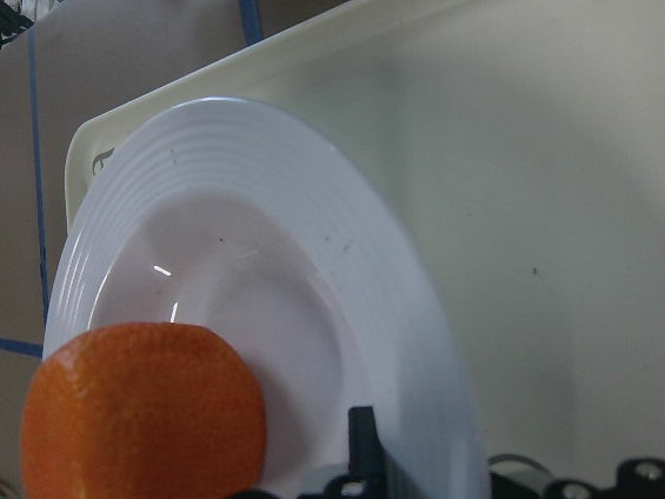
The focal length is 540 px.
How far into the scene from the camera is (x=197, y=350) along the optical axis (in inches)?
7.40

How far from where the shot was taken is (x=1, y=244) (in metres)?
0.460

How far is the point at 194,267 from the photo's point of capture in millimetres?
206

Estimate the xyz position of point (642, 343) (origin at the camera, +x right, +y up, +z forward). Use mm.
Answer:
(83, -25, 144)

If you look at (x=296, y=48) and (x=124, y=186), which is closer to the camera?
(x=124, y=186)

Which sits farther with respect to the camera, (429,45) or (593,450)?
(429,45)

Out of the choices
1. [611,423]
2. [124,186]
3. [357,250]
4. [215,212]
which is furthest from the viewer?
[124,186]

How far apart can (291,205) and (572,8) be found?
0.098 metres

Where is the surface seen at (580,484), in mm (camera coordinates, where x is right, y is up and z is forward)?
(51, -48, 111)

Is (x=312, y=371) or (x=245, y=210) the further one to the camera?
(x=312, y=371)

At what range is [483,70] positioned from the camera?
17.0cm

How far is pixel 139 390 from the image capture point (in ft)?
0.560

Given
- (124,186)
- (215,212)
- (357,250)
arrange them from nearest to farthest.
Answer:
(357,250) → (215,212) → (124,186)

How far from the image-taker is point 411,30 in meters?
0.186

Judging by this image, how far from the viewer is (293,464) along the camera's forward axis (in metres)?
0.190

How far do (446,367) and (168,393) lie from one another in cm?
10.2

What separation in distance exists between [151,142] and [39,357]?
0.306 m

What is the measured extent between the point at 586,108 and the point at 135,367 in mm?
155

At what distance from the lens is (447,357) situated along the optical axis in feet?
0.365

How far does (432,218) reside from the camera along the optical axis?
0.185 metres

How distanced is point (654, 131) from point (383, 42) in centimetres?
9.6

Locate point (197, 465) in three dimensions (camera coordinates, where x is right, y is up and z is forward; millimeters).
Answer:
(-42, -67, 172)

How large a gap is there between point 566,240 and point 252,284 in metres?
0.105
